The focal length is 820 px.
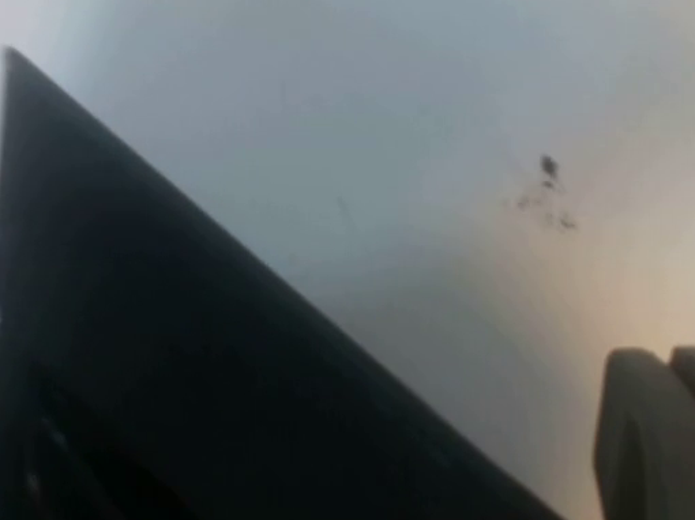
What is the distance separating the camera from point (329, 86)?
0.671ft

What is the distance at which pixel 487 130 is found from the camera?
0.632ft

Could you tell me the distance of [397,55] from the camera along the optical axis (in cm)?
19.8

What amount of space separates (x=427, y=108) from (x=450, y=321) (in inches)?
2.02

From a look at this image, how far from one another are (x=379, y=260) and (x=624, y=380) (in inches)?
3.90

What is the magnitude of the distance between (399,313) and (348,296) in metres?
0.01

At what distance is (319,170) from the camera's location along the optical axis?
20.6cm

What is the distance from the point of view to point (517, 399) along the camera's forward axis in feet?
0.63

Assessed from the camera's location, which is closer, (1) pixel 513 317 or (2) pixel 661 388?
(2) pixel 661 388

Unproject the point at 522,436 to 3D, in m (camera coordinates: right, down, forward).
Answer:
(0.041, 0.041, 0.193)

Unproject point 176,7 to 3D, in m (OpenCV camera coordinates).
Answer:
(-0.044, -0.065, 0.215)

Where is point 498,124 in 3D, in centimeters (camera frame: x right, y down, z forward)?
(3.5, -3.1, 19.2)

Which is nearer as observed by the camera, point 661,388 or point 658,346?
point 661,388

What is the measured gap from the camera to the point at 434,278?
7.79 inches

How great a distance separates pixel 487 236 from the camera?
0.19 m

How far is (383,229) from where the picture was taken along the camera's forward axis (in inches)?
7.92

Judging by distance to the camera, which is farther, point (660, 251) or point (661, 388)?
point (660, 251)

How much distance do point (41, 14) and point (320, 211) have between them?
0.311 feet

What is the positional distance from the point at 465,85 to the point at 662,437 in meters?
0.12

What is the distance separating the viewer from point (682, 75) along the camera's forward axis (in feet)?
0.59

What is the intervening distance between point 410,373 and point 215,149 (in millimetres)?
76
